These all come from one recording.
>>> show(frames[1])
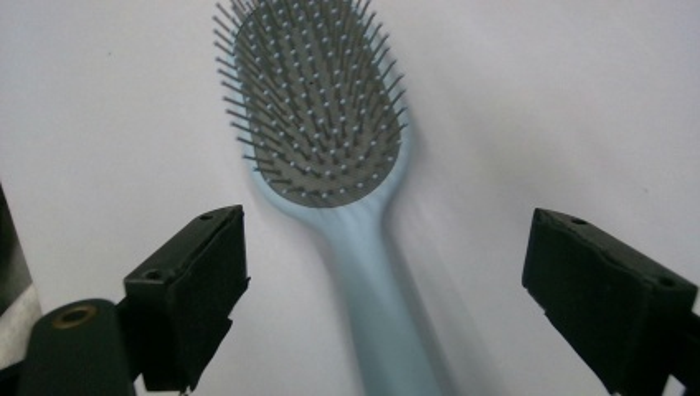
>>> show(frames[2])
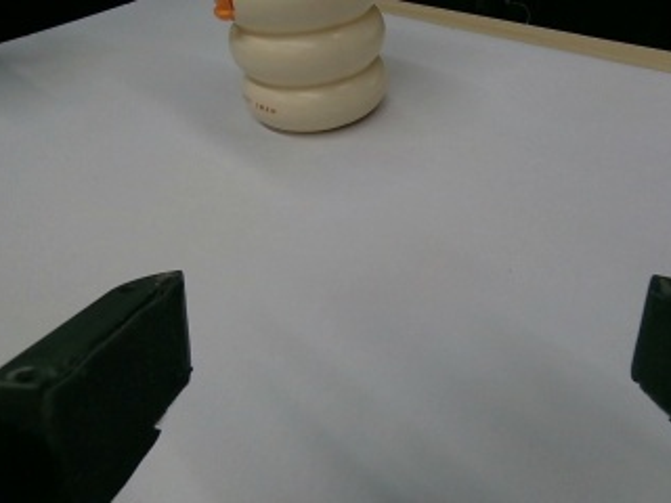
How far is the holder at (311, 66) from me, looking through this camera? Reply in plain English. Somewhere near 27.3 centimeters.
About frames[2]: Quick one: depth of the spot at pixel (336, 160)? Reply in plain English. Looks like 28.8 centimeters.
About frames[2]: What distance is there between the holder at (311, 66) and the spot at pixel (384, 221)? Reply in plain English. They're about 10.8 centimeters apart.
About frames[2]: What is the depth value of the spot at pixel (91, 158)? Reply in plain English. 32.2 centimeters from the camera.
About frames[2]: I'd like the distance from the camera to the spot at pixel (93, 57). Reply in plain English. Approximately 45.9 centimeters.
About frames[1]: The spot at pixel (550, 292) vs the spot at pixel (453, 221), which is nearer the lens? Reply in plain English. The spot at pixel (550, 292) is closer.
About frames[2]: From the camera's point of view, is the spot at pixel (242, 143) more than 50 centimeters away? Nope
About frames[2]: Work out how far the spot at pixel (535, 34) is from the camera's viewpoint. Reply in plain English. The camera is 44.1 centimeters from the spot at pixel (535, 34).
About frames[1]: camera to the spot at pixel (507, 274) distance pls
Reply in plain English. 15.2 centimeters or so.
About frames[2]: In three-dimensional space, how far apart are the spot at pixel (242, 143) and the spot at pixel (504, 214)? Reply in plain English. About 18.0 centimeters.
